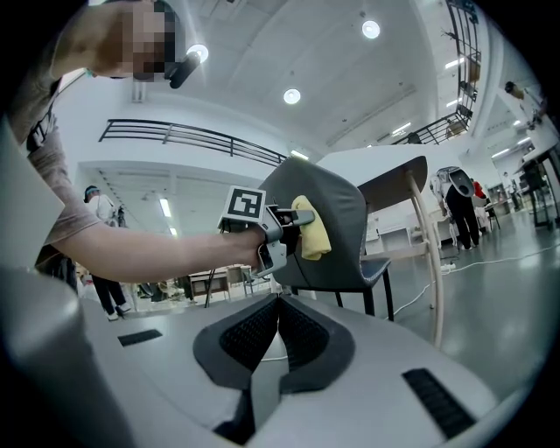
Q: Give the depth of the cloth at x=312, y=228 relative to the camera. Answer in centimeters. Answer in JSON.
A: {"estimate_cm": 29}
Q: What is the depth value of the spot at x=283, y=113 (centimeters)? Answer in JSON.
A: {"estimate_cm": 434}
Q: From the camera, how far is the spot at x=234, y=278 (centimeters)? Answer in JSON.
A: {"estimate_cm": 478}
Q: Give me the depth of the spot at x=257, y=134. Answer in centimeters. Answer in JSON.
A: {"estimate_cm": 388}
Q: Can you tell how much farther the camera is from the spot at x=251, y=109 than from the spot at x=295, y=166 (centimeters)? Answer in JSON.
A: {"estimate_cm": 330}
Q: Along the viewing direction, how far away is the spot at x=374, y=131 (centimeters)? Answer in JSON.
A: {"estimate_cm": 528}
